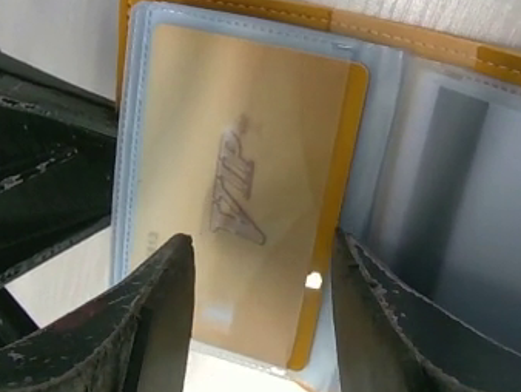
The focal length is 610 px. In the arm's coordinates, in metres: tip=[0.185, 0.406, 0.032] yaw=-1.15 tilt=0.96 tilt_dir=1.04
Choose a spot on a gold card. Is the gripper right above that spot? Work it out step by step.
Gold card: pixel (250, 124)
Spot straight below the gripper: (276, 241)
Error right in the image ~ -0.004 m
Error up in the image ~ 0.029 m
Image right, in the arm's axes = (cos(yaw), sin(yaw)) = (cos(-1.15), sin(-1.15)) = (0.408, -0.913)
Image up, in the arm's axes = (-sin(yaw), cos(yaw)) = (0.913, 0.408)
Move = error right * image right + error up * image up = -0.004 * (0.408, -0.913) + 0.029 * (0.913, 0.408) = (0.025, 0.015) m
Target = tip + move = (0.185, 0.406) + (0.025, 0.015) = (0.210, 0.421) m
Distance to move = sqrt(0.025**2 + 0.015**2) = 0.029 m
Lined up (within 0.02 m)? 0.029 >= 0.02, so no
